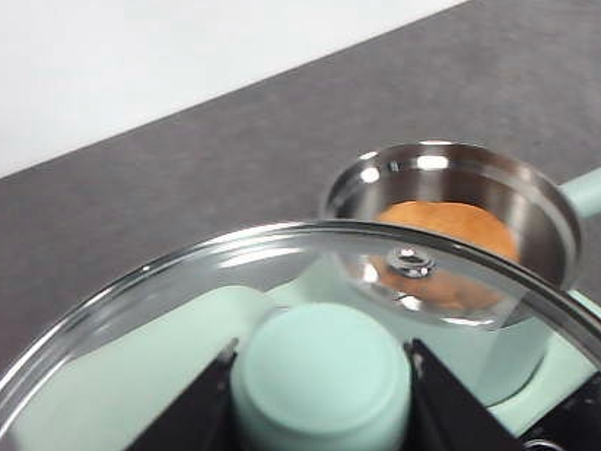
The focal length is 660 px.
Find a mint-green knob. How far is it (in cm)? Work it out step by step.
Position in the image: (321, 386)
Endpoints: (234, 396), (409, 396)
Apparent size = 409 - 234 = 175 px
True size ~ 2.7 cm
Depth = focal length * true size / apparent size = 660 * 2.7 / 175 = 10.2 cm
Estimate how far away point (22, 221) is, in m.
0.603
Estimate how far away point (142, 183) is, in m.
0.643
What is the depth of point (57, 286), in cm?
54.1
